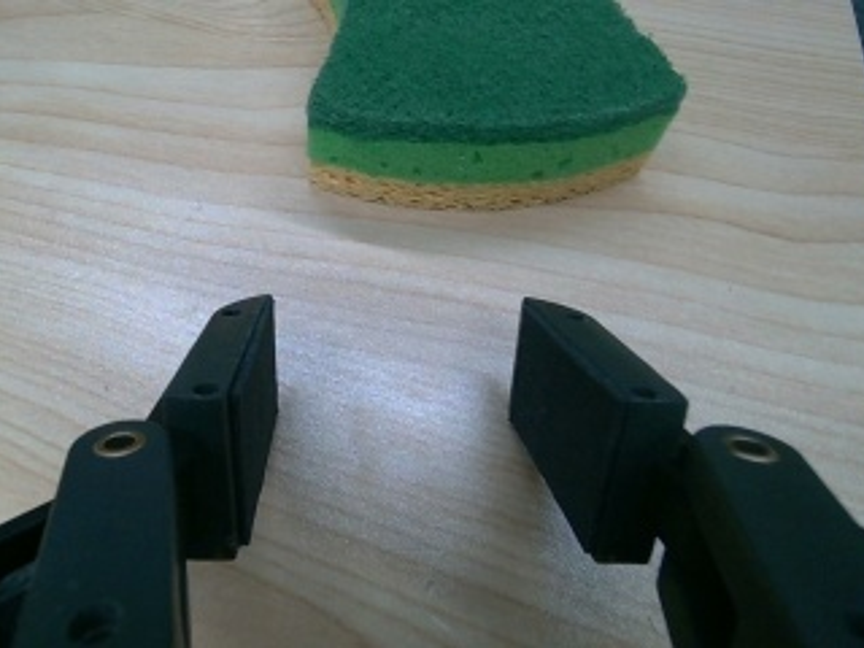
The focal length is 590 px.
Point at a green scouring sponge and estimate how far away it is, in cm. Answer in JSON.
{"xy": [492, 103], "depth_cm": 11.5}
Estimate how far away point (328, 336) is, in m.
0.120
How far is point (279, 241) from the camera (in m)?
0.132
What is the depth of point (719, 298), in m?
0.126
